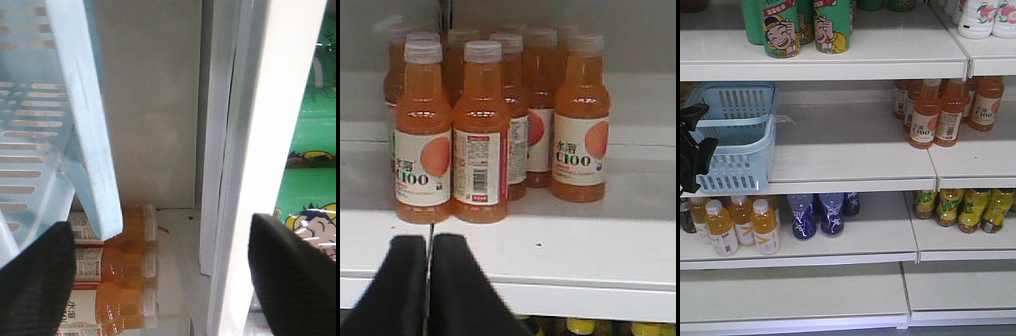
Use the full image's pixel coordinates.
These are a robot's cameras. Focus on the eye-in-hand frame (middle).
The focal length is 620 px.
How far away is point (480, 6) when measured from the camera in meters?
0.840

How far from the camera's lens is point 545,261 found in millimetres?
621

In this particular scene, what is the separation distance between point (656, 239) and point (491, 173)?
0.184m

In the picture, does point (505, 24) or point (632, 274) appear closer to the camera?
point (632, 274)

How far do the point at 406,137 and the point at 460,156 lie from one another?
62mm

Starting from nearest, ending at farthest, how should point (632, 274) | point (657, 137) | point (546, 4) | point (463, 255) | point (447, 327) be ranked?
point (447, 327), point (463, 255), point (632, 274), point (546, 4), point (657, 137)

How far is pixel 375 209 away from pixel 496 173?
0.153m

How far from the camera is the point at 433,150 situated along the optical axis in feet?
2.134

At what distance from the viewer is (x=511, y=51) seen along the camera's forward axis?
691 millimetres

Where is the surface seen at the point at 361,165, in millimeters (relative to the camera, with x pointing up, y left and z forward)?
(2, 201, 834)

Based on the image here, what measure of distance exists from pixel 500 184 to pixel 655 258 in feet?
0.562

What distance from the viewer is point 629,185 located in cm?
81.4

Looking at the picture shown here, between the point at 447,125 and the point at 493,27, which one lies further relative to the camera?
the point at 493,27

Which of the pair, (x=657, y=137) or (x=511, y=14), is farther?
(x=657, y=137)

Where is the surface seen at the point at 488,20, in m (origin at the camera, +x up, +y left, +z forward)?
(0.205, 0.027, 0.850)

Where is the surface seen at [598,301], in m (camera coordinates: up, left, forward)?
(-0.122, -0.080, 0.591)

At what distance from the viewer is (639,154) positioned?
2.986ft

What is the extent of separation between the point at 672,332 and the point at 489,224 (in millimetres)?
238

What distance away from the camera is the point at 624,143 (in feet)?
2.991

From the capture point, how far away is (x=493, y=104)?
0.654 m

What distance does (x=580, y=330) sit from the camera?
27.58 inches

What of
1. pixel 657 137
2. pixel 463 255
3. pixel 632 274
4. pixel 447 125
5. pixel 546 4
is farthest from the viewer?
pixel 657 137

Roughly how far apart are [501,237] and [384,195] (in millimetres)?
172
